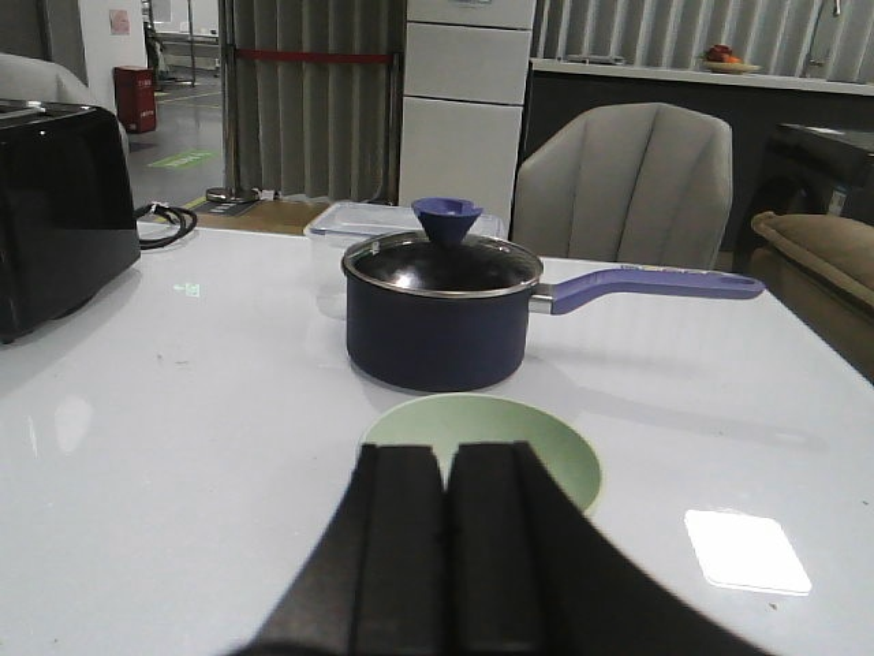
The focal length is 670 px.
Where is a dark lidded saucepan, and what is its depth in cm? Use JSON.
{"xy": [437, 321], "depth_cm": 51.2}
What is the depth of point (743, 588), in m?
0.37
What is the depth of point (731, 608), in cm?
35.8
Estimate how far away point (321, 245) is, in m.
0.70
